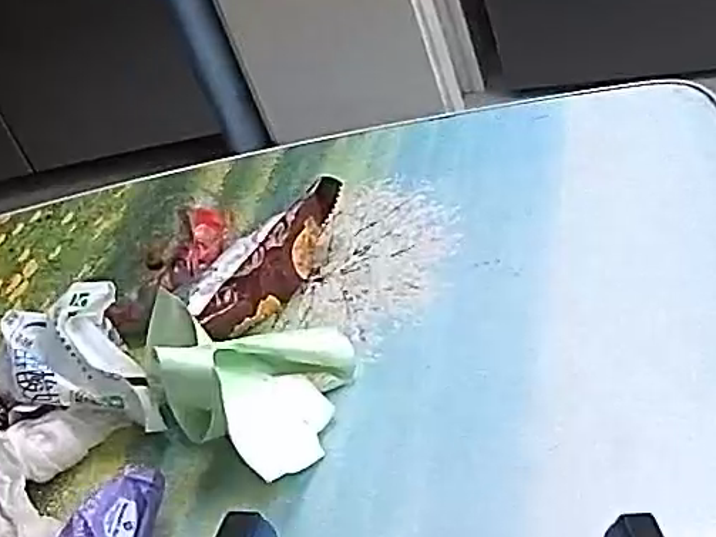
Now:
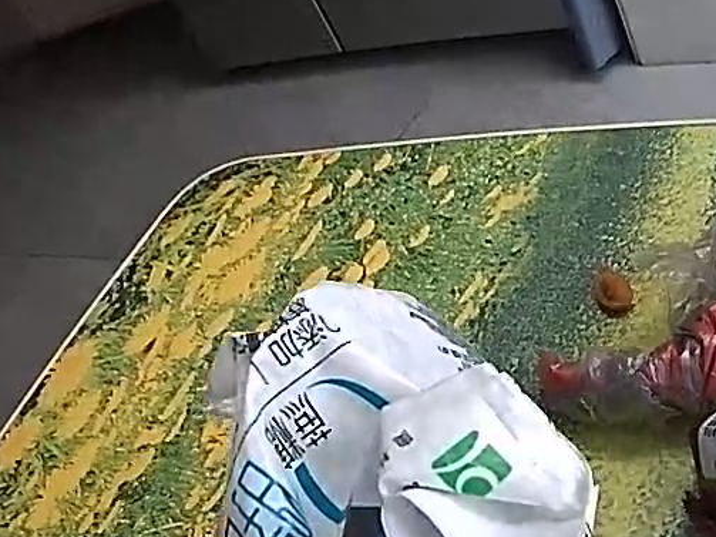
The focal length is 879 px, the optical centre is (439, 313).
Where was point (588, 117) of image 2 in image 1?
hidden
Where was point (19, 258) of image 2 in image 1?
out of view
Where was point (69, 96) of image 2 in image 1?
out of view
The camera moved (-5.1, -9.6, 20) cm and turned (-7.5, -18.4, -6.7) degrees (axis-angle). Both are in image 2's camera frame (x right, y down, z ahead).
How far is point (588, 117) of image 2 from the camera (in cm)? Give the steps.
Match in image 1: hidden, so can't triangulate
Depth by eye ≈ 121.0 cm
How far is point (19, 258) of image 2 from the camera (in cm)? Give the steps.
Match in image 1: out of view, so can't triangulate
Depth by eye ≈ 174.1 cm
